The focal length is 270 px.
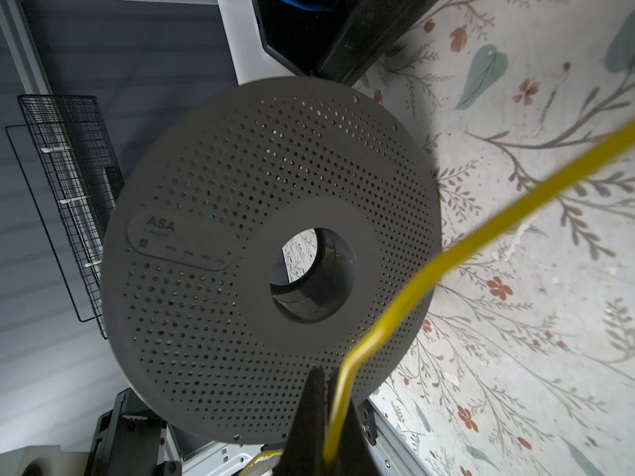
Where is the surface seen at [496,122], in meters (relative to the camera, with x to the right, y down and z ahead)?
(0.095, -0.057, 0.136)

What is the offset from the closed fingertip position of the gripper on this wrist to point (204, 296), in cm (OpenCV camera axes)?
(-5.8, -2.1, 3.9)

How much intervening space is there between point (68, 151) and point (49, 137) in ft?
0.108

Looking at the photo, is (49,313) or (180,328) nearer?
(180,328)

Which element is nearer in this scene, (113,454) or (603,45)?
(603,45)

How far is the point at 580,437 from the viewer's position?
5.47 inches

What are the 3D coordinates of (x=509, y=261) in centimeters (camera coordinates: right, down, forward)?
(11.1, 1.3, 14.9)

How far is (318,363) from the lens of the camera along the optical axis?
6.68 inches

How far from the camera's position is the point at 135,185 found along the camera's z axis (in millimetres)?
115

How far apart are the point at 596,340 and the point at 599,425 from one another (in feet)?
0.145

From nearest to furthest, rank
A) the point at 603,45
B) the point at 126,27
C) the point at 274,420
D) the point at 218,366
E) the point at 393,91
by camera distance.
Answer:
1. the point at 603,45
2. the point at 218,366
3. the point at 274,420
4. the point at 393,91
5. the point at 126,27

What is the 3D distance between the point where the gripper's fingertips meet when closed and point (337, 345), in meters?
0.080

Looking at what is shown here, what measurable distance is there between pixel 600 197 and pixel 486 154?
0.054 m

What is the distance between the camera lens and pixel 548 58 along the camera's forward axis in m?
0.110

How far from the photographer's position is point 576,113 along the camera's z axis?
0.106 meters

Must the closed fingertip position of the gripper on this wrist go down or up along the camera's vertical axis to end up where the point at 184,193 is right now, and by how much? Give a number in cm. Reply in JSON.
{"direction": "up", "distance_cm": 6.7}

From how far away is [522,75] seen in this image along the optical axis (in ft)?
0.394

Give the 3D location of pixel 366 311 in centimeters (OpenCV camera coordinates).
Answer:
(3.3, 4.6, 17.8)

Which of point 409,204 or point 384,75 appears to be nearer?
point 409,204

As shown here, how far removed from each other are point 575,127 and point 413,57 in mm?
106

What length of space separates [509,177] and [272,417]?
0.185m

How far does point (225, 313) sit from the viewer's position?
0.458 feet

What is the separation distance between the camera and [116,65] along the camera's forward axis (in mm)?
553

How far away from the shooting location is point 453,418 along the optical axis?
0.233 metres

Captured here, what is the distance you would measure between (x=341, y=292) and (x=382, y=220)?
0.170ft

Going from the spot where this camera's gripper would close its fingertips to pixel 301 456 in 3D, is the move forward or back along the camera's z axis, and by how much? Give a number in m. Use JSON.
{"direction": "back", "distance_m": 0.035}

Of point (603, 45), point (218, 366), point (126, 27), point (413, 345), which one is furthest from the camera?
point (126, 27)
